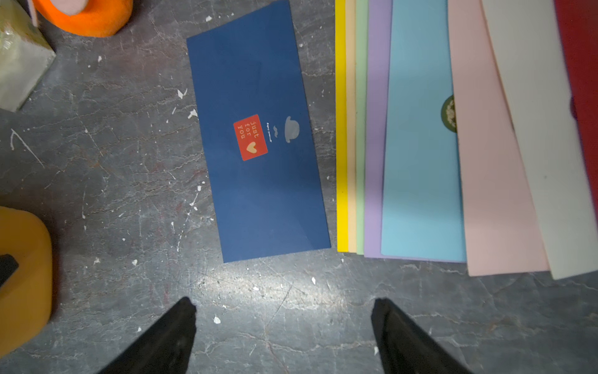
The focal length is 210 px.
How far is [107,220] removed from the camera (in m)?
0.241

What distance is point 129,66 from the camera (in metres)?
0.230

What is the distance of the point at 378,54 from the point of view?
0.603 ft

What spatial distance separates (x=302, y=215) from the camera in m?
0.200

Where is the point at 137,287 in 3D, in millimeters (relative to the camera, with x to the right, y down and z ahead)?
(-171, 105, 236)

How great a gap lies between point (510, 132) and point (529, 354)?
0.169m

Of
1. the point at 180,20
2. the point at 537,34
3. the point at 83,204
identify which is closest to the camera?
the point at 537,34

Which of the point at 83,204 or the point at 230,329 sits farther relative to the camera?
the point at 83,204

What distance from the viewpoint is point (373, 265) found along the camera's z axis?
0.192m

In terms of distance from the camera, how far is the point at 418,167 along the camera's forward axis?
0.182 m

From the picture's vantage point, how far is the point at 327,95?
0.637ft

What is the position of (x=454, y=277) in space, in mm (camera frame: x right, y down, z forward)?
(143, 72, 180)

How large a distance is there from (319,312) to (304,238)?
6.7 cm

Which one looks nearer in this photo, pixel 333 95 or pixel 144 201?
pixel 333 95

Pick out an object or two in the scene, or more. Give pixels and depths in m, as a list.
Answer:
- fanned envelopes (420, 145): 0.181 m
- bare table (97, 161): 0.241 m

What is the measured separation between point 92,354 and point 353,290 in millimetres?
317

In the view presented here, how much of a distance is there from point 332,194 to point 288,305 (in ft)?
0.362

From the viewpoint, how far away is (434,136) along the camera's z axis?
18.0 cm
